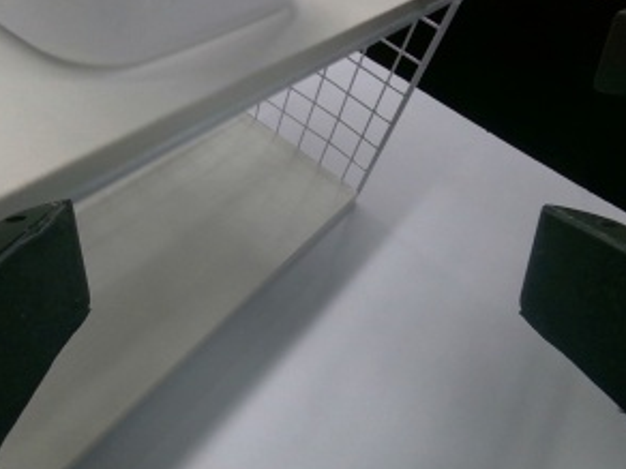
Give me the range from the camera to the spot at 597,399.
36.0cm
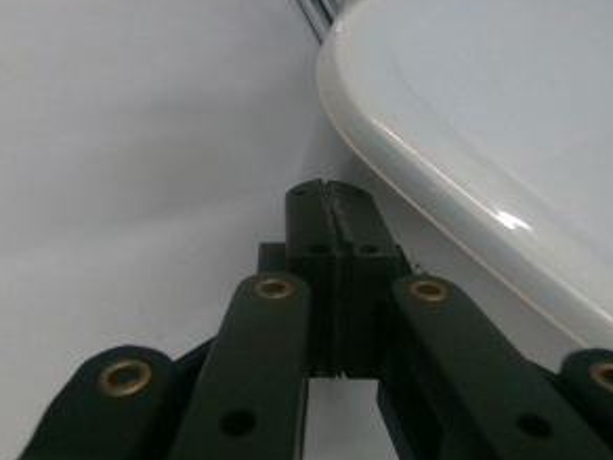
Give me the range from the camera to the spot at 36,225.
12.5cm
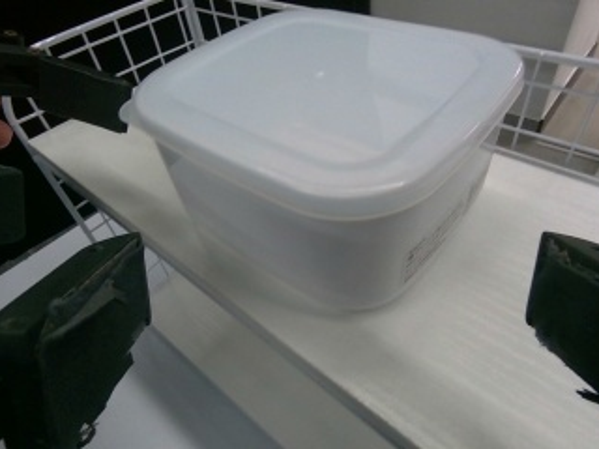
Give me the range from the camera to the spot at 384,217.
11.3cm
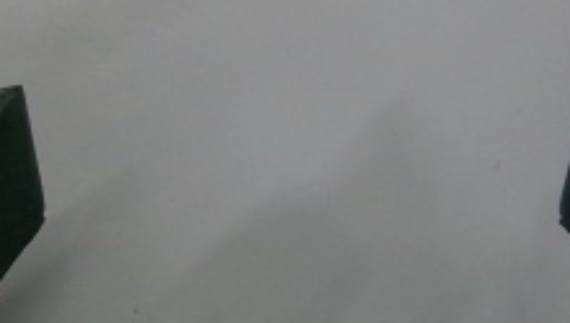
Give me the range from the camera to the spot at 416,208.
13.1cm
